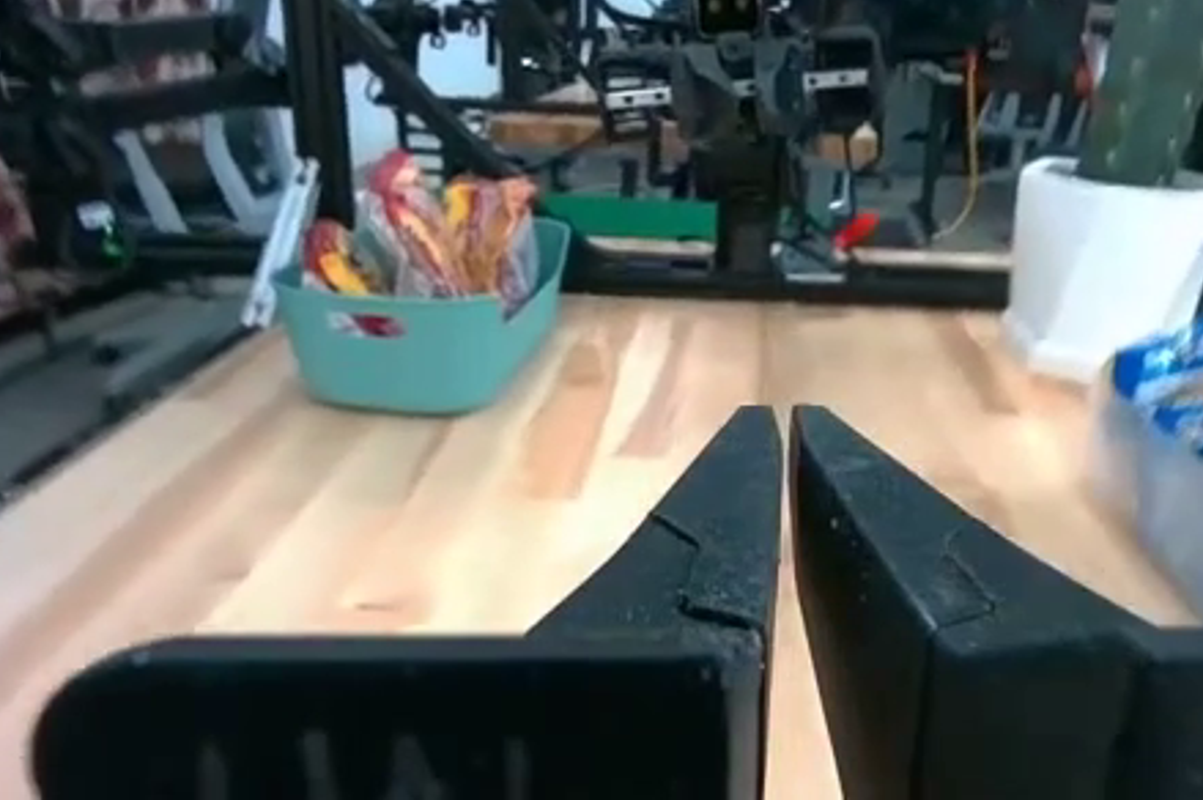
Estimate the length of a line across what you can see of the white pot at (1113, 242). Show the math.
Actual size ~ 12.5 cm
Edges: (1012, 262), (1202, 284)
Apparent size = sqrt((1202 - 1012)**2 + (284 - 262)**2) = 191 px
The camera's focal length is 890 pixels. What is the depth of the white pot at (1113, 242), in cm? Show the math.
Distance from the camera = focal length * actual size / apparent size = 890 * 12.5 / 191 = 58.2 cm
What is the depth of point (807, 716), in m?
0.323
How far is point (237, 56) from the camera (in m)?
0.739
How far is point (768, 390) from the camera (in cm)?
59.4
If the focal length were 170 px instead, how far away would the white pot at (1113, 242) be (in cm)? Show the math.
Distance from the camera = focal length * actual size / apparent size = 170 * 12.5 / 191 = 11.1 cm
